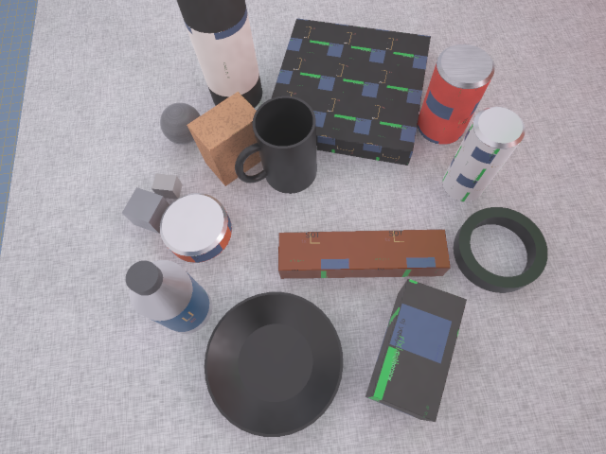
- the block near 167,185 ↔ the cube near 146,209 distance: 1.8in.
- Euclidean the can near 483,152–the box near 363,253: 6.7in.
- sensor-to-box near 363,253 distance: 19.8in.
- real distance point 404,186 to point 517,286: 7.2in.
